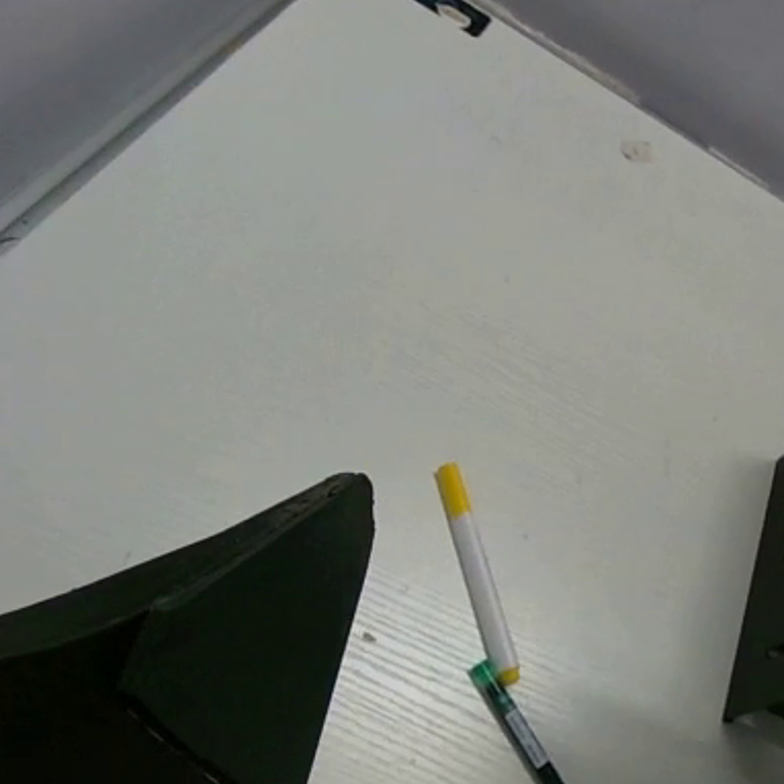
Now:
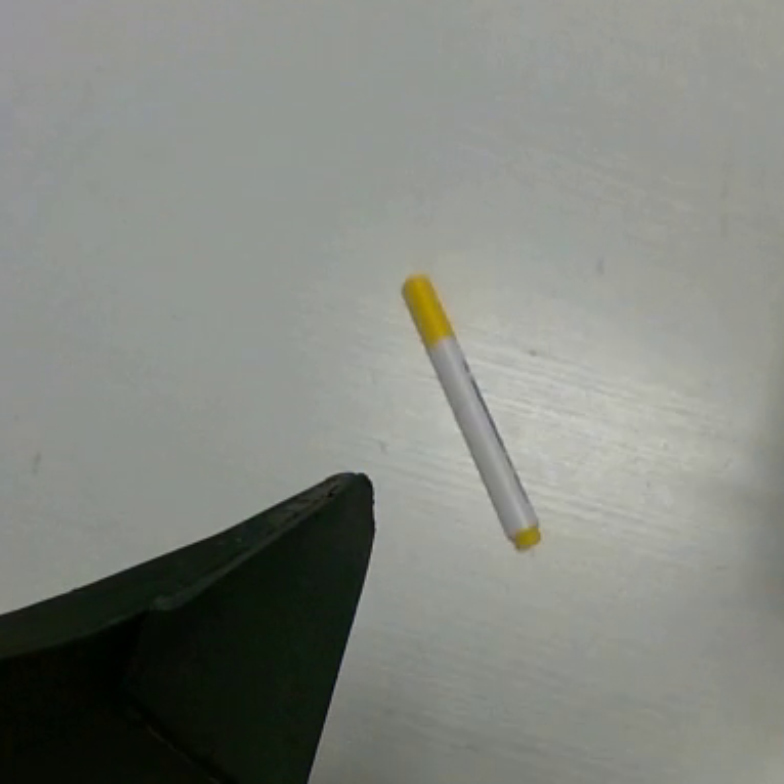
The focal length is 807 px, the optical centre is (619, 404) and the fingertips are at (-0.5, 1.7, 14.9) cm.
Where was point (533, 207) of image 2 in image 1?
[535, 431]
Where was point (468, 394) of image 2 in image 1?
[478, 554]
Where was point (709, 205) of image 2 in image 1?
[657, 451]
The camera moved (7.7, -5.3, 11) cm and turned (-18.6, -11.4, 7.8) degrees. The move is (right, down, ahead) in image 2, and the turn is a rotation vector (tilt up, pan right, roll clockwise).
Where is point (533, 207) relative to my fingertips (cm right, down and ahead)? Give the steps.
Same point in image 1: (535, 431)
Lens distortion: small
Without the rotation = (535, 431) rotated by (18.6, 11.4, -7.8) degrees = (683, 163)
Disparity in x = 683 − 533 = 150 px
Pixels from centre = 683 − 619 = 64 px
Depth = (focal length × move right − pixels from centre × move ahead) ÷ disparity = (807 × 7.7 − 64 × 11) ÷ 150 = (6213.9 − 704) ÷ 150 = 5509.9 ÷ 150 = 36.7 cm
Right of the camera = (x − centre x) × depth ÷ focal length = (533 − 619) × 36.7 ÷ 807 = -3.9 cm
Down from the camera = (y − centre y) × depth ÷ focal length = (207 − 404) × 36.7 ÷ 807 = -9.0 cm
From the fingertips = (right, down, depth) − fingertips = (-3.9, -9.0, 36.7) − (-0.5, 1.7, 14.9) = (-3.4, -10.7, 21.8) cm
If I closed now, would that point be between the fingertips? no
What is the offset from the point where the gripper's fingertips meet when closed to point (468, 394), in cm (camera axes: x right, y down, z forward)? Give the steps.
Same point in image 1: (478, 554)
Lens distortion: small
Without the rotation = (478, 554) rotated by (18.6, 11.4, -7.8) degrees = (645, 296)
Disparity in x = 645 − 468 = 177 px
Pixels from centre = 645 − 619 = 26 px
Depth = (focal length × move right − pixels from centre × move ahead) ÷ disparity = (807 × 7.7 − 26 × 11) ÷ 177 = (6213.9 − 286) ÷ 177 = 5927.9 ÷ 177 = 33.5 cm
Right of the camera = (x − centre x) × depth ÷ focal length = (468 − 619) × 33.5 ÷ 807 = -6.3 cm
Down from the camera = (y − centre y) × depth ÷ focal length = (394 − 404) × 33.5 ÷ 807 = -0.4 cm
From the fingertips = (right, down, depth) − fingertips = (-6.3, -0.4, 33.5) − (-0.5, 1.7, 14.9) = (-5.8, -2.1, 18.6) cm
If I closed now, would that point be between the fingertips? no
